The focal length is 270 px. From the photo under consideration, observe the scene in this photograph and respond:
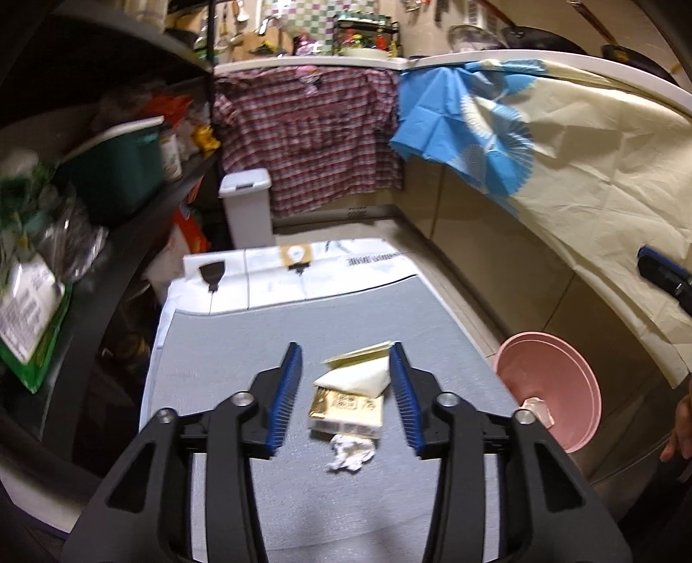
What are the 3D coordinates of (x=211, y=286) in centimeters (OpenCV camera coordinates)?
(-24.4, 0.8, 43.8)

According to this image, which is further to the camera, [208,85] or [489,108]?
[208,85]

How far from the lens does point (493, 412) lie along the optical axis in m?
0.26

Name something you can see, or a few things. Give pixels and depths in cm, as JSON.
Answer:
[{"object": "pink bin", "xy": [552, 388], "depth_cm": 40.5}, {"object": "cream packet", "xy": [357, 375], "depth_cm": 27.3}, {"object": "gold wrapper", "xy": [346, 409], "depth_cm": 24.5}, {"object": "white lidded bin", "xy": [247, 208], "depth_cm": 89.8}, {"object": "crumpled white tissue", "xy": [349, 453], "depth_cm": 22.7}, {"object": "grey mat", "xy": [242, 347], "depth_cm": 34.5}]

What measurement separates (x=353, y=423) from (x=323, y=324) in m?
0.18

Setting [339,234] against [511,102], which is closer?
[511,102]

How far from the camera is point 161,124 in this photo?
0.40 meters

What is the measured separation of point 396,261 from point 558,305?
16.31 inches

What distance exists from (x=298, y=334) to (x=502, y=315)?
62.3 centimetres

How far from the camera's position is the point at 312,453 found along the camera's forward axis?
0.774ft

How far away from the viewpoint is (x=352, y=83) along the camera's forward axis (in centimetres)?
89.1

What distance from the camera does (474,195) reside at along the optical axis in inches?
28.64

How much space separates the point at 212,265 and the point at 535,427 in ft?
1.65

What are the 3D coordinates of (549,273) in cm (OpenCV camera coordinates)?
(48.2, -2.2, 49.9)

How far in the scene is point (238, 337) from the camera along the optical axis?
35.7 cm

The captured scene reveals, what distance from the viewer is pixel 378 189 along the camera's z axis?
1.23 meters

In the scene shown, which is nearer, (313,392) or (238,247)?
(313,392)

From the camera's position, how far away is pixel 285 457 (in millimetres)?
229
